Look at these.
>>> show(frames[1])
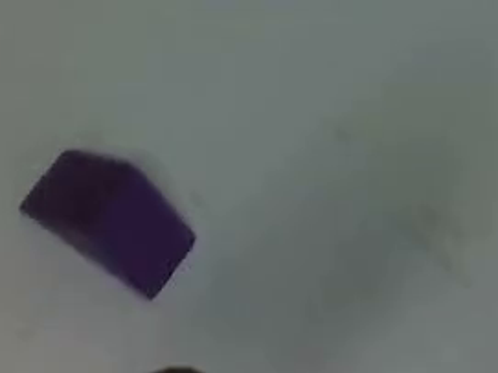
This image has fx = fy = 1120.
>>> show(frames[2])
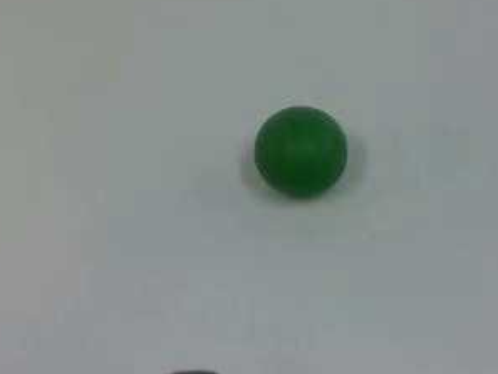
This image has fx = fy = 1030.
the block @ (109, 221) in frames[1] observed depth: 0.371 meters
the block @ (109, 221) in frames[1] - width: 0.035 meters
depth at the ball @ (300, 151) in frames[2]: 0.470 meters
